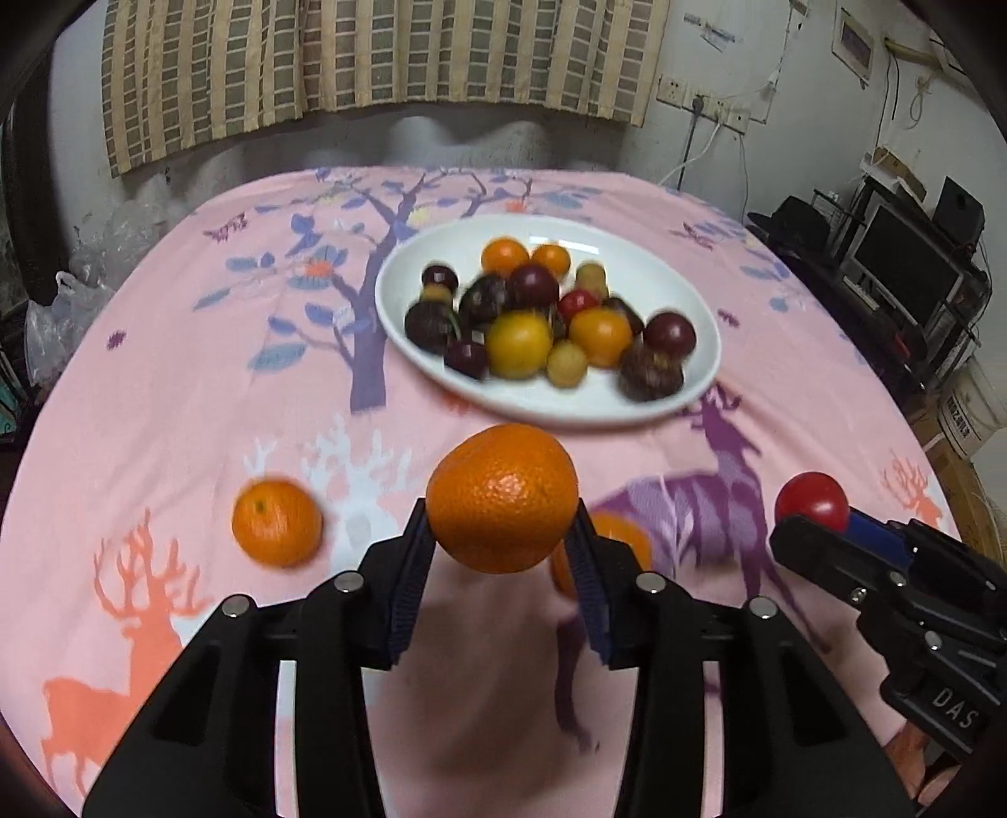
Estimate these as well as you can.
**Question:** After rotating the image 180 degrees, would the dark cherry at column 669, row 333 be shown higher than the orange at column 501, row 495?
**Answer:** no

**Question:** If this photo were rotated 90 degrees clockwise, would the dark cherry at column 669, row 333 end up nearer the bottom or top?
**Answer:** bottom

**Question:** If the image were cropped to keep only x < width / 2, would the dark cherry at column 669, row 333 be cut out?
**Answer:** yes

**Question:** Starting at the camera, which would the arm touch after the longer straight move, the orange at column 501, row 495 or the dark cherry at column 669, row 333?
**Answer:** the dark cherry

